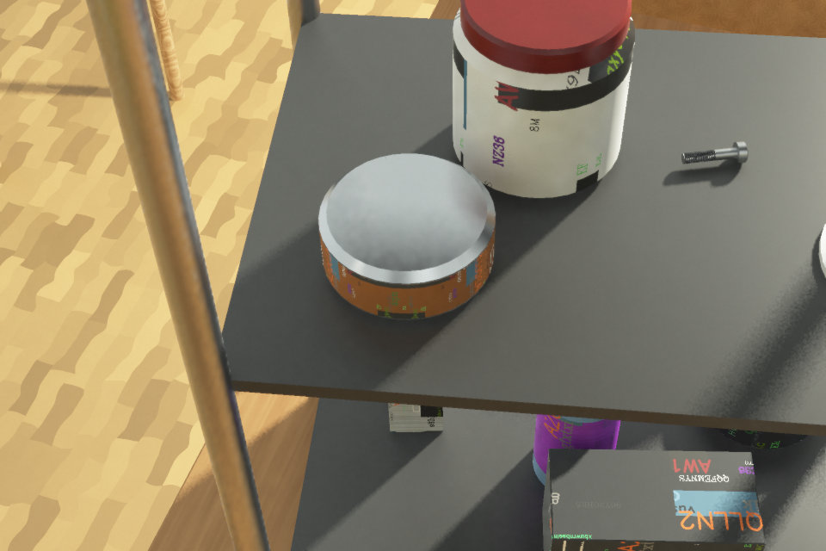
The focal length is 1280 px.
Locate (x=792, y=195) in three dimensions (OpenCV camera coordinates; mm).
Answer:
(195, -41, 659)

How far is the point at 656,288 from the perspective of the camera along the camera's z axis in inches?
24.46

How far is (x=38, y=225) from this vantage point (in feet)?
7.672

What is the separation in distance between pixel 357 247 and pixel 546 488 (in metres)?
0.287

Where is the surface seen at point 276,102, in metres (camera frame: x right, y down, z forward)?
(-0.271, -0.344, 2.539)

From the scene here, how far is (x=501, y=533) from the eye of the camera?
33.45 inches

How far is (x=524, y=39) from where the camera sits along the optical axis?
0.592 m

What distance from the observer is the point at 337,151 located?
2.257 feet

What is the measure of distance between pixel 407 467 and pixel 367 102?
0.287 metres

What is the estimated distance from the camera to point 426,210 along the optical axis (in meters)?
0.611

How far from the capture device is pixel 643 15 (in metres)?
1.211

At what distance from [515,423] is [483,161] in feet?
1.002

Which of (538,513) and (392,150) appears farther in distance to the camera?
(538,513)

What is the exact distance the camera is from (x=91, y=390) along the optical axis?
209.6cm

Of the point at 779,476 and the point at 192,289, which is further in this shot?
the point at 779,476

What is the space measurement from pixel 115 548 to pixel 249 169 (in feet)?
2.642

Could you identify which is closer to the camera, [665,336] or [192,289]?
[192,289]
